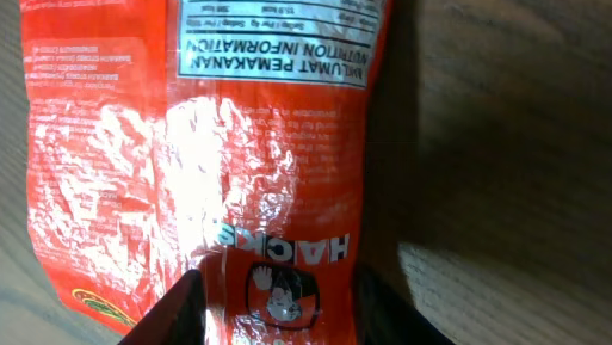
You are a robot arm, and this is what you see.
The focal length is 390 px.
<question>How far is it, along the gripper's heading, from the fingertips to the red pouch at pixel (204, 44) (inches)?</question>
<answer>about 0.4 inches</answer>
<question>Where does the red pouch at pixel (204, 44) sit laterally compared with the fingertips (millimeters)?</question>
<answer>left by 13 millimeters</answer>
